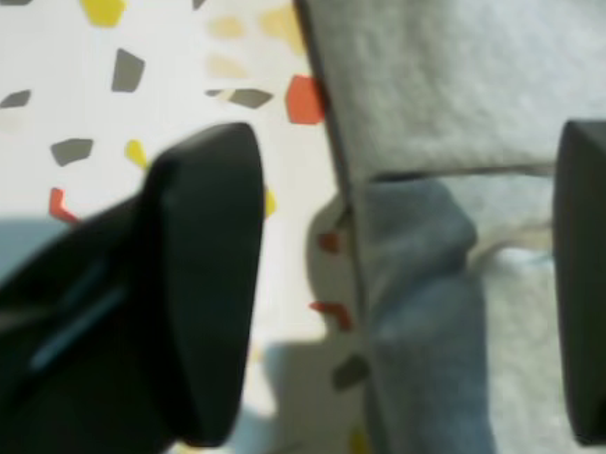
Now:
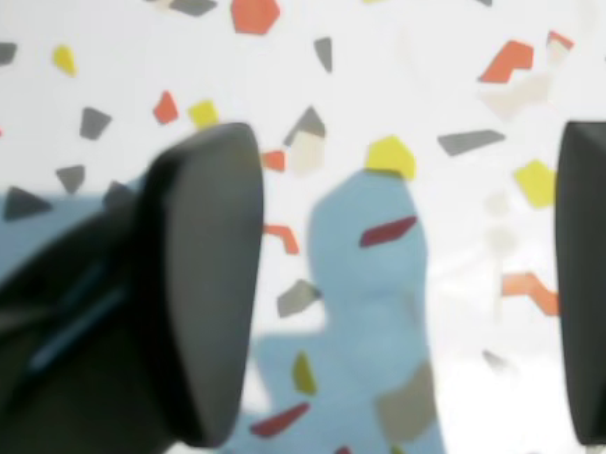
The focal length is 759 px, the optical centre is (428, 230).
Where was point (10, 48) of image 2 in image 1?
[87, 143]
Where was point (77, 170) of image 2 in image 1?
hidden
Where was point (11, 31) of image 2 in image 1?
[89, 128]
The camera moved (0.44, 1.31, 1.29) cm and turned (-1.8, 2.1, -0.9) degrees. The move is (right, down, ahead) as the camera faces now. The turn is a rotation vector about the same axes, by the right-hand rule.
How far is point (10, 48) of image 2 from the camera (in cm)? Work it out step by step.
Same point in image 1: (87, 143)
Lens distortion: small
Without the rotation = (87, 143) rotated by (1.8, -2.1, 0.9) degrees = (53, 111)
Parallax in y = 111 - 48 = 63 px
Pixels from centre = 111 - 230 = -119 px
Depth = (focal length * move down - pixels from centre * move ahead) / parallax = (759 * 1.31 - (-119) * 1.29) / 63 = (994.29 - (-153.51)) / 63 = 1147.8 / 63 = 18.2 cm
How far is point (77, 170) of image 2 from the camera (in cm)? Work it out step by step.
Same point in image 1: hidden, so can't triangulate
Depth by eye: about 17.2 cm
